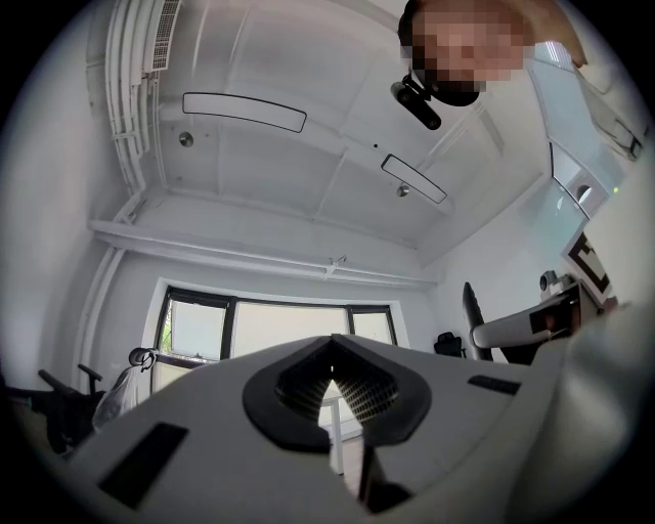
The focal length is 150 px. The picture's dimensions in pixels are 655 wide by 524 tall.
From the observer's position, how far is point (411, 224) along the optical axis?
306.3 centimetres

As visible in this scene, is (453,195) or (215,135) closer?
(215,135)

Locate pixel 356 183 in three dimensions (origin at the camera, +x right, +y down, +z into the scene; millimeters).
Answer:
(430, -1208, 2225)

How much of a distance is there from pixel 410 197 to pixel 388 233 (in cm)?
96.4

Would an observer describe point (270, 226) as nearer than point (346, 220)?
Yes

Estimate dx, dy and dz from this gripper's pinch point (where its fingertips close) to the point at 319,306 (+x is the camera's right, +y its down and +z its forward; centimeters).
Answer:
(-14.3, 62.2, 214.3)

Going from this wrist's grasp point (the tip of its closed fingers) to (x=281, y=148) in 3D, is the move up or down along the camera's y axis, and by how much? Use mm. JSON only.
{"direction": "up", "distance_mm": 1514}

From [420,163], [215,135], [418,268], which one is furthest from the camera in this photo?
[418,268]

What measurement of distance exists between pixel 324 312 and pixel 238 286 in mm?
1276

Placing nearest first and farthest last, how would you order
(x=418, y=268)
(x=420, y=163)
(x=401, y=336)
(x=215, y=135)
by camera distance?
(x=215, y=135) → (x=420, y=163) → (x=401, y=336) → (x=418, y=268)

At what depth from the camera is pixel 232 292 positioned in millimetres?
1652

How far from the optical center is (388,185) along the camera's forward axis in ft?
7.48

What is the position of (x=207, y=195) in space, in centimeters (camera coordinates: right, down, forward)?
(-184.1, -99.4, 188.1)

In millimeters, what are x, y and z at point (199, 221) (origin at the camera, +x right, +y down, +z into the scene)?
(-1731, -534, 1672)

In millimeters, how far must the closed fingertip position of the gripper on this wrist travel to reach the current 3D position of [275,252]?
1498

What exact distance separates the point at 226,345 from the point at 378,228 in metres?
3.20

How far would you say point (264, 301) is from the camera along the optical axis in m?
1.95

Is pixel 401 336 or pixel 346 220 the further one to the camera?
pixel 346 220

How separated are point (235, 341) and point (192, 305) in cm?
74.9

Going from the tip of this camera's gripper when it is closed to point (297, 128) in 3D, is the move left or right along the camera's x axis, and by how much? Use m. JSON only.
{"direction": "left", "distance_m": 0.297}

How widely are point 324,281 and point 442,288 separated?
8.220 ft

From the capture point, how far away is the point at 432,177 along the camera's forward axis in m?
2.22

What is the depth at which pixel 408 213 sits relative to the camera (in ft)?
9.18

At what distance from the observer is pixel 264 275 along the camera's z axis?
184.3 cm

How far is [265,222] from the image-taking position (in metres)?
2.12

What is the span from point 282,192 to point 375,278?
6.255 ft

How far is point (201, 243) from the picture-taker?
1.19 m
